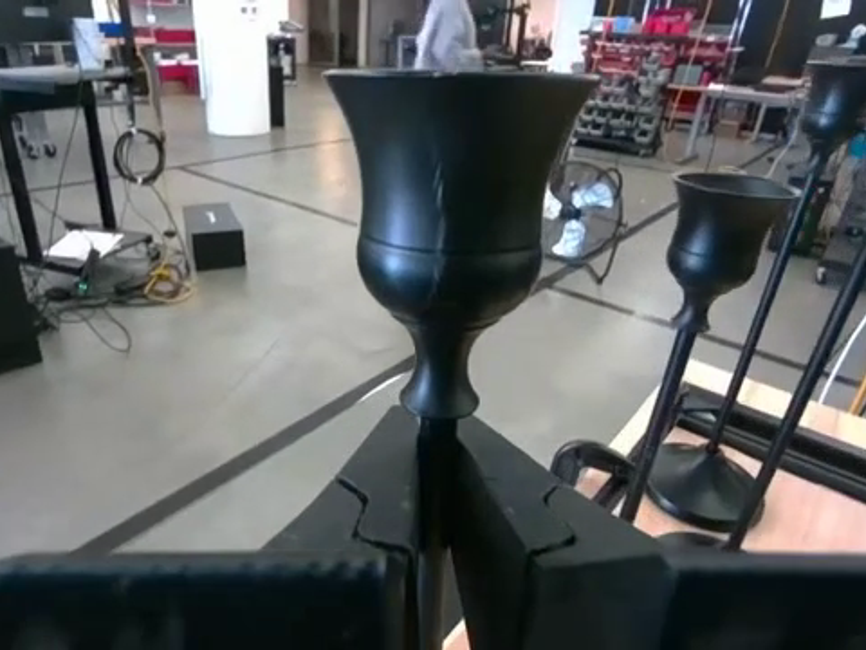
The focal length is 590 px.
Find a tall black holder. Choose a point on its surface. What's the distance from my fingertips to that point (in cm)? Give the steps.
Where the fingertips would meet: pixel (431, 432), depth ~ 11.0 cm
Tall black holder: pixel (699, 484), depth ~ 32.9 cm
Forward = object depth - fingertip depth = 32.9 - 11.0 = 21.9 cm
Right of the fingertips ~ 17.3 cm
Down from the fingertips ~ 6.8 cm
Straight-line distance = sqrt(forward**2 + right**2 + down**2) = sqrt(21.9**2 + 17.3**2 + 6.8**2) = 28.7 cm
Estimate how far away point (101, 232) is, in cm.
306.0
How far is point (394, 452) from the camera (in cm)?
8.5
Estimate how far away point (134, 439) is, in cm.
188.6
